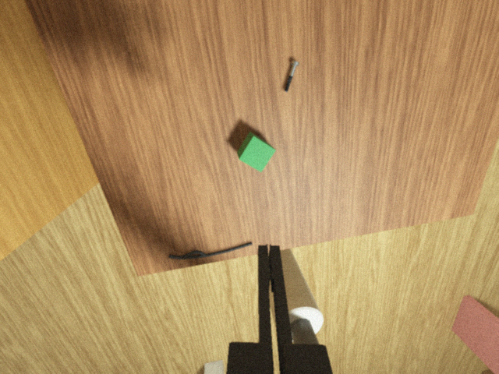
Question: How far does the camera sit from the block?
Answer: 0.268 metres

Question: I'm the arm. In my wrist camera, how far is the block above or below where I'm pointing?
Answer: Up by 0.004 metres

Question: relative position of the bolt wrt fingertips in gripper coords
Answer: Right by 0.033 metres, up by 0.085 metres, forward by 0.195 metres

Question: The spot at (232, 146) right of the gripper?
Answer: No

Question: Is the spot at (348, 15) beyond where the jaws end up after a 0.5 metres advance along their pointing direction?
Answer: No

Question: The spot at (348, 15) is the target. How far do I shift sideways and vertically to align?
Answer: Right by 0.094 metres, up by 0.143 metres

